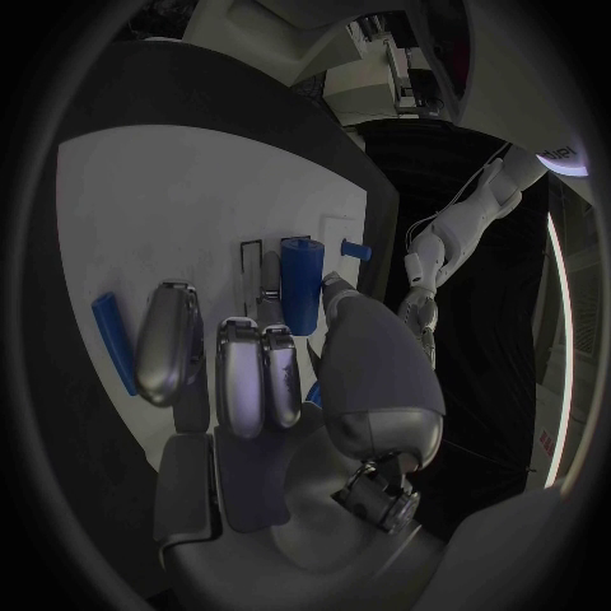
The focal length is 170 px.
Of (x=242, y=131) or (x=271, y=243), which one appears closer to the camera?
(x=242, y=131)

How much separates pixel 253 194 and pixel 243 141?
37mm

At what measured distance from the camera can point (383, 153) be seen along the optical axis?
3.285 feet

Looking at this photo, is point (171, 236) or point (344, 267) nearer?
point (171, 236)

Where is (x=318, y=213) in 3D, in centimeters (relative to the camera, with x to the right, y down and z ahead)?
(2.2, -9.0, 19.9)

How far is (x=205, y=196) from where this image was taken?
0.102 metres

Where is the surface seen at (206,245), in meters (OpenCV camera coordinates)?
(-0.069, -0.035, 0.113)

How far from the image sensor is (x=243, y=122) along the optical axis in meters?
0.106

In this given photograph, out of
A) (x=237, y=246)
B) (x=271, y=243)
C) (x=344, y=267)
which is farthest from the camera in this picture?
(x=344, y=267)

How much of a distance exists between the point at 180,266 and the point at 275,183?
3.97 inches

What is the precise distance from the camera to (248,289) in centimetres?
13.8

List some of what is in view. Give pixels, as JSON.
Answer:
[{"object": "blue bar", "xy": [115, 341]}]

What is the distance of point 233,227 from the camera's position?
0.411 feet

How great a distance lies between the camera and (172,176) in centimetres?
8.1

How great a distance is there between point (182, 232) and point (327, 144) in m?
0.194

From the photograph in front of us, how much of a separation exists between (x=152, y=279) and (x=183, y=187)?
2.08 inches

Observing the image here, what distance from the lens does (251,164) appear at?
12.2 cm

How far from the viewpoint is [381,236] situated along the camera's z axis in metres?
0.418
